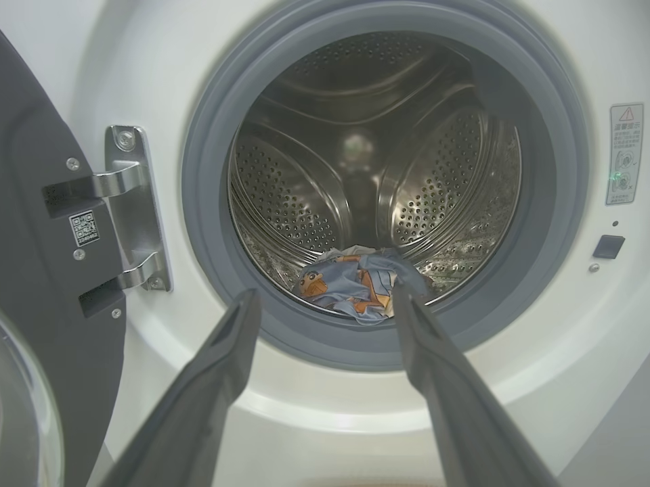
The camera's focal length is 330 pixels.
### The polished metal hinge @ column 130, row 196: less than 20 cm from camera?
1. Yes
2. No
2. No

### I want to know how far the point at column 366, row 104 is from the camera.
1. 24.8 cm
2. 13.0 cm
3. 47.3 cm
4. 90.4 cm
3. 47.3 cm

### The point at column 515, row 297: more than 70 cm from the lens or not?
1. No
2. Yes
1. No

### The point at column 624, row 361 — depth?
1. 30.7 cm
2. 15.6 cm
1. 30.7 cm

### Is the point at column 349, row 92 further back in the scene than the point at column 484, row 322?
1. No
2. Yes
2. Yes

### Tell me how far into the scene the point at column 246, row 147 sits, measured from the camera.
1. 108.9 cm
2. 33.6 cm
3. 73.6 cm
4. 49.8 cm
4. 49.8 cm

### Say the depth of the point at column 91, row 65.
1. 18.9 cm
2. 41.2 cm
1. 18.9 cm

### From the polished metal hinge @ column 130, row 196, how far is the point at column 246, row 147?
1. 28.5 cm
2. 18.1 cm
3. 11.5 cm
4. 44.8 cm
1. 28.5 cm

